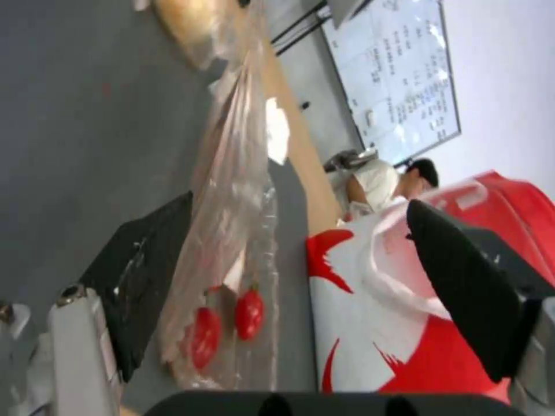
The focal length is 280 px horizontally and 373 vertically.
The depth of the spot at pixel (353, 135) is 3460 mm.
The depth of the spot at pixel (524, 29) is 2425 mm.
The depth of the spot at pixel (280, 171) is 452 mm.
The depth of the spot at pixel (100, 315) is 69 mm.
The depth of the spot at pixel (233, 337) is 220 mm.
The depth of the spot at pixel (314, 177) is 676 mm.
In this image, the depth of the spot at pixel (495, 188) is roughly 282 mm.
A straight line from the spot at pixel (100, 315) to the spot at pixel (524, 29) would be 3437 mm long.
